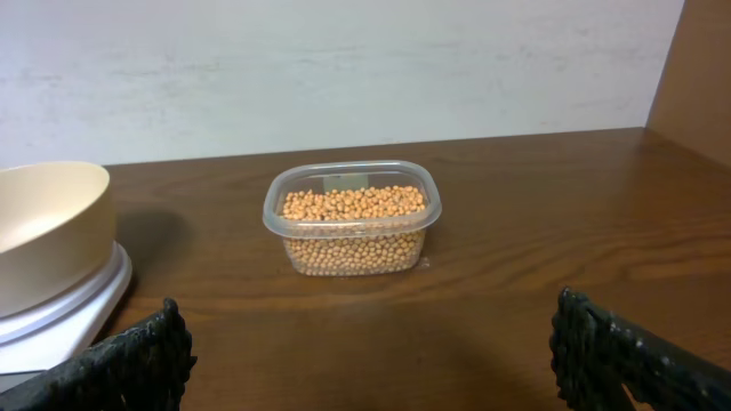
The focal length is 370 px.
Question: left or right of the gripper, the white scale at (57, 320)?
[A] left
[B] right
Answer: A

Question: With 20 cm more along my pointing direction, would I still be short of the white scale at (57, 320)?
[A] No
[B] Yes
Answer: A

